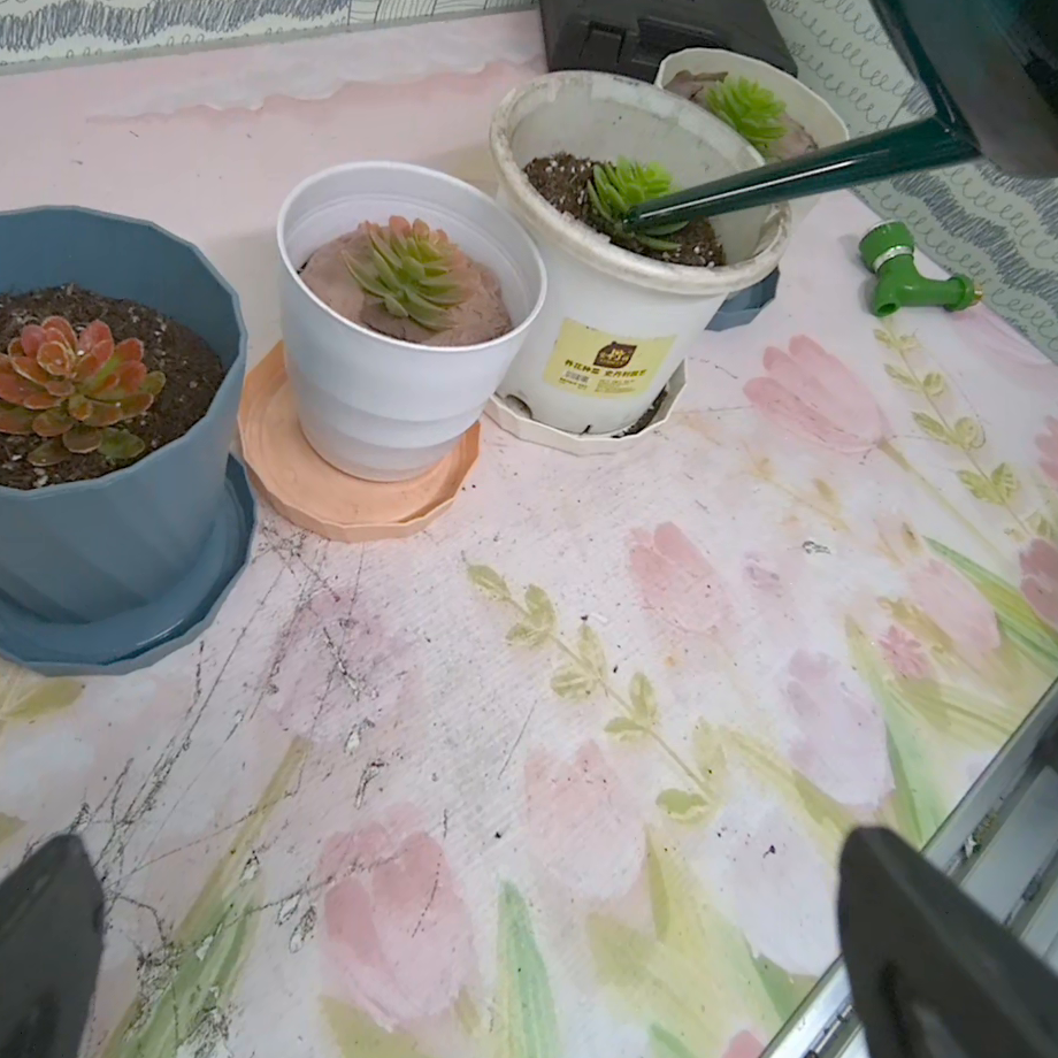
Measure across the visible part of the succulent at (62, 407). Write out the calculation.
True size ≈ 5.6 cm
Edge pixels: (43, 466), (90, 323)
Apparent size = √((90 − 43)² + (466 − 323)²) = 151 px
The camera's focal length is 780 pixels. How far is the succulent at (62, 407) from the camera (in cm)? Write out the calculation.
Depth = focal length × true size ÷ apparent size = 780 × 5.6 ÷ 151 = 28.9 cm
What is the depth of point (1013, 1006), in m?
0.068
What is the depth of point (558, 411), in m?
0.462
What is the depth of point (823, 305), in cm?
62.8
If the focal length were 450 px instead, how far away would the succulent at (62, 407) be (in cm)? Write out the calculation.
Depth = focal length × true size ÷ apparent size = 450 × 5.6 ÷ 151 = 16.7 cm
